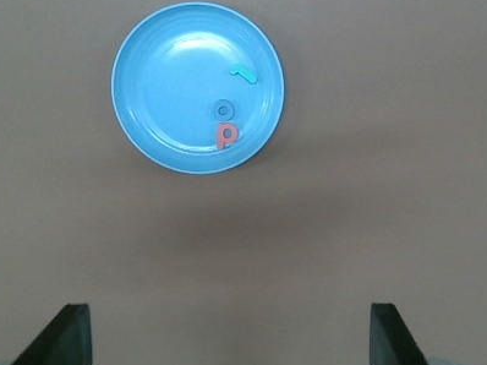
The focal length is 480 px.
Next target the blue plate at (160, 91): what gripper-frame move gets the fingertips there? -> left 4.3 inches, up 3.0 inches, forward 16.0 inches
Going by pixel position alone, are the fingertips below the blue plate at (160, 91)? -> yes
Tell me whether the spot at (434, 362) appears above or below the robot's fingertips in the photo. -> below
